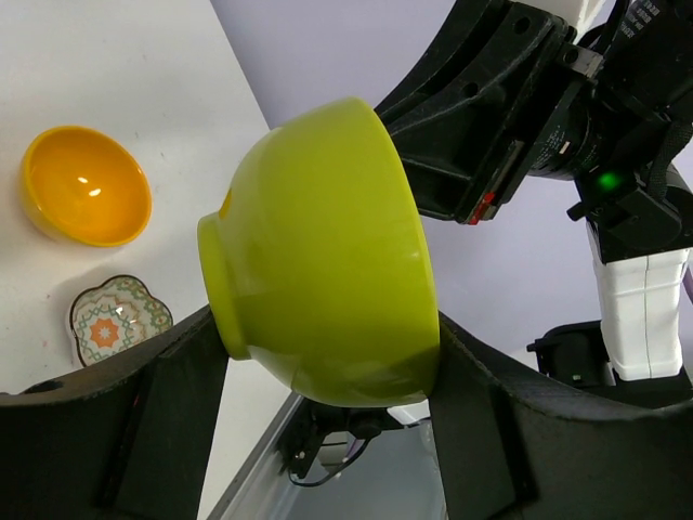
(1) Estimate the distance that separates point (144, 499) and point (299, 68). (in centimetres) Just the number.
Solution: 74.8
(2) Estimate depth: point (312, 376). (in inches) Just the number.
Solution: 4.7
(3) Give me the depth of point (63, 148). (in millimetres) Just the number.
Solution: 373
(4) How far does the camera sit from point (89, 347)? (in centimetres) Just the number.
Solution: 38.3
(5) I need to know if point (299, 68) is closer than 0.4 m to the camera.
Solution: No
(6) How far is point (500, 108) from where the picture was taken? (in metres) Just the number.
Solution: 0.196
